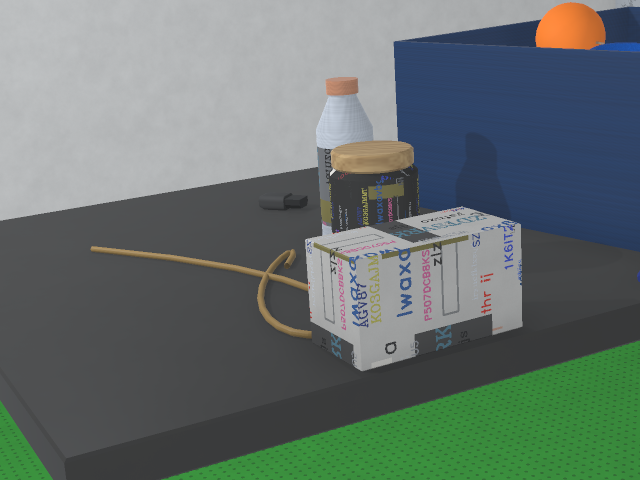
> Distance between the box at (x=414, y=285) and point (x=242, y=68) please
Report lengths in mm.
2979mm
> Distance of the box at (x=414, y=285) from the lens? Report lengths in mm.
733mm
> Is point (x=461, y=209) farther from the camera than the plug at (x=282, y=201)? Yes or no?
No
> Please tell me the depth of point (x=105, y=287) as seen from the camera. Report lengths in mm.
943mm
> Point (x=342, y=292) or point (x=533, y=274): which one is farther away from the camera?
Point (x=533, y=274)
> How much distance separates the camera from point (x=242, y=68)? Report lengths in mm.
3634mm
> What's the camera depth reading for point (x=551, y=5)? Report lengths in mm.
4199mm
